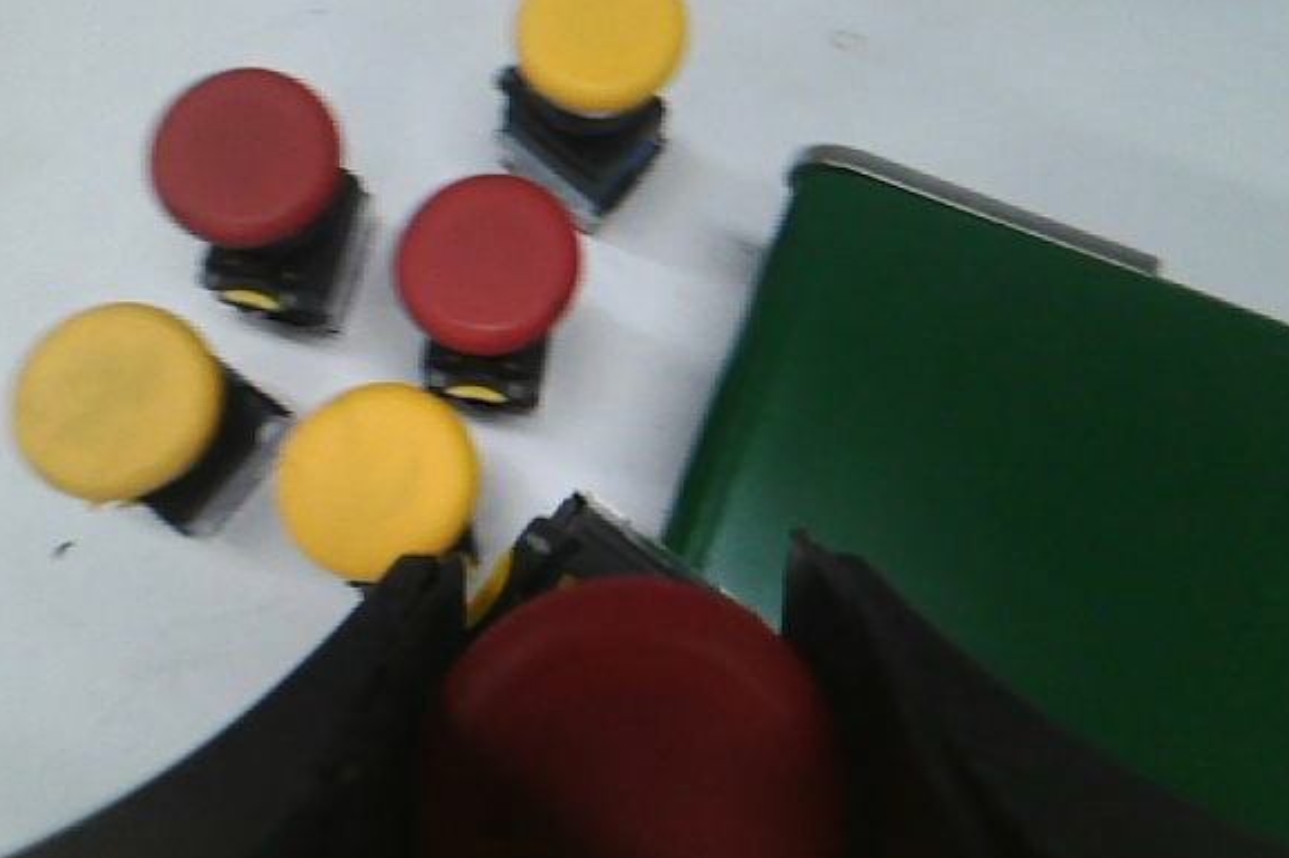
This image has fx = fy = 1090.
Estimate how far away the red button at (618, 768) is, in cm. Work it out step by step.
True span ~ 3.8 cm
Opposite edges: (425, 768), (836, 768)
Span in pixels = 836 - 425 = 411 px
Depth = focal length * true span / span in pixels = 1090 * 3.8 / 411 = 10.1 cm
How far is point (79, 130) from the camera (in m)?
0.298
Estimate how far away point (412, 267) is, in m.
0.220
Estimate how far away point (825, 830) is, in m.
0.099
